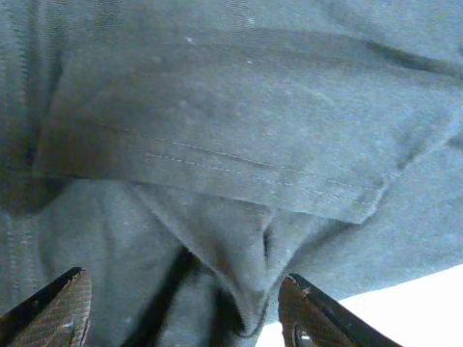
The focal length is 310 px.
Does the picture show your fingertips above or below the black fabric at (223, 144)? In the picture, the fingertips are below the black fabric at (223, 144).
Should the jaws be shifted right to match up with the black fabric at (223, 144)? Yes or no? Yes.
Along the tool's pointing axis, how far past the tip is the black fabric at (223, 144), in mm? 62 mm more.
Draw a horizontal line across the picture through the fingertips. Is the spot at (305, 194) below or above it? In the picture, the spot at (305, 194) is above the fingertips.
